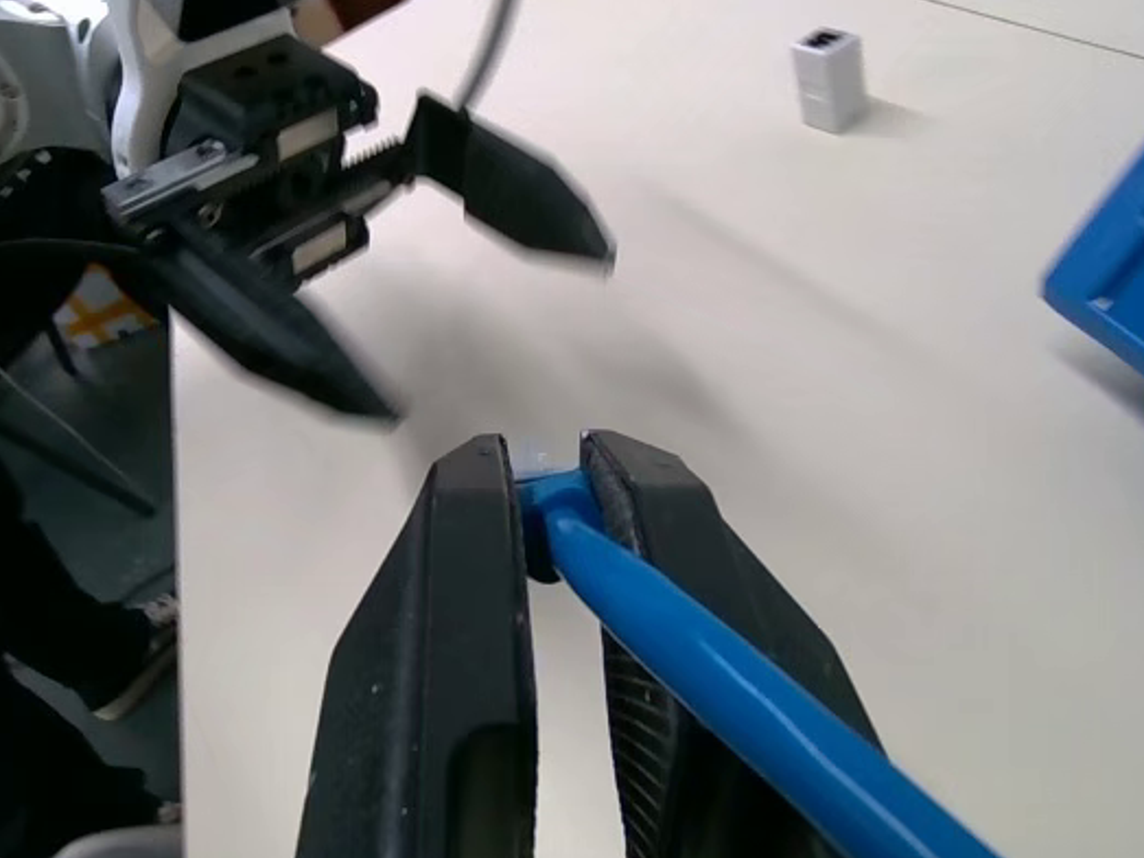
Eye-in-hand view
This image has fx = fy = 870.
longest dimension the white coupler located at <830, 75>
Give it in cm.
3.9
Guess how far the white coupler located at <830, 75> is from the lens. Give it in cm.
32.2
